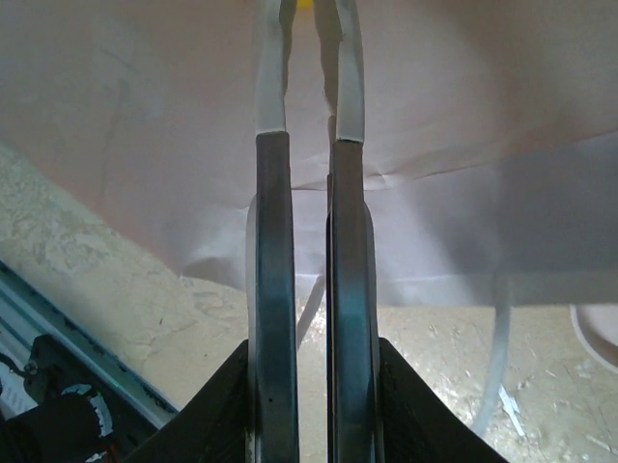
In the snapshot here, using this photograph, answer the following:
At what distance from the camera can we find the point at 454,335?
0.222 m

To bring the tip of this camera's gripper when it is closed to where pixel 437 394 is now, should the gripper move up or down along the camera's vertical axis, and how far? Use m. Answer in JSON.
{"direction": "down", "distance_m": 0.067}

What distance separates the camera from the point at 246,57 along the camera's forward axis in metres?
0.263

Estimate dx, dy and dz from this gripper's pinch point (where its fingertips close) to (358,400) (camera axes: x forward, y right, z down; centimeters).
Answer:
(-2.2, 0.8, 0.1)

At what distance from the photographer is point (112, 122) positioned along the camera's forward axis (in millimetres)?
328

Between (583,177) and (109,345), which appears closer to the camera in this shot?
(583,177)

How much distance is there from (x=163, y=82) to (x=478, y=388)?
1.019 feet

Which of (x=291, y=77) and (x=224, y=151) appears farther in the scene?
(x=224, y=151)

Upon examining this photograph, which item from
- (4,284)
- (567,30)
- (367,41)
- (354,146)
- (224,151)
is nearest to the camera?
(354,146)

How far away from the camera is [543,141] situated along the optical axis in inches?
7.69

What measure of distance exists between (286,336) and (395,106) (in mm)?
181

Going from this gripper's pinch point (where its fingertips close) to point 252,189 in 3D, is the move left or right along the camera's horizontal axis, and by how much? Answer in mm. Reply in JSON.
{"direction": "left", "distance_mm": 42}

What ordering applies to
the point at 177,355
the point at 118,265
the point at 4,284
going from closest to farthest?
the point at 177,355 < the point at 118,265 < the point at 4,284

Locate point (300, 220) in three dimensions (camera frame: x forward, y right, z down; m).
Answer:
(0.256, -0.006, -0.006)

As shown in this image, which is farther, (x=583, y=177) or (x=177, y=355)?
(x=177, y=355)

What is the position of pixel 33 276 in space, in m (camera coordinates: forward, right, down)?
(0.394, -0.290, 0.050)

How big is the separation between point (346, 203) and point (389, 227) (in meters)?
0.151

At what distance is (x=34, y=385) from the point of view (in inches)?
15.12

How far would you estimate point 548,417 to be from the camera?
0.204m

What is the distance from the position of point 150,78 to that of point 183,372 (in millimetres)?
243

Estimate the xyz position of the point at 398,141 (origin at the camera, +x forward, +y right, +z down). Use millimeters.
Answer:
(224, 53, -52)

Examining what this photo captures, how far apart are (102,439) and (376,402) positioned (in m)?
0.359

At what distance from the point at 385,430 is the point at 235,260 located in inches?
8.73

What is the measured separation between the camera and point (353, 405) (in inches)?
2.89

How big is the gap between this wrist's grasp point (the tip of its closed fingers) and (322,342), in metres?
0.169

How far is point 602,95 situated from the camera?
182 mm

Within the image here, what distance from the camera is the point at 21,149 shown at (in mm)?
388
